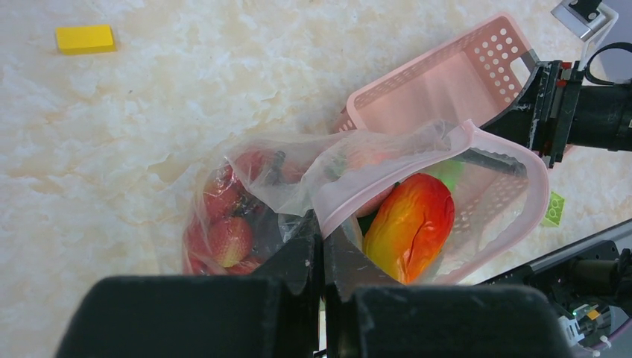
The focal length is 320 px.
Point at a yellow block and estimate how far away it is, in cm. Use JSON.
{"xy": [82, 40], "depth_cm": 33.8}
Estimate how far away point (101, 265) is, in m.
0.32
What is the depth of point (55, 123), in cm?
32.8
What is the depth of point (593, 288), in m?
0.45
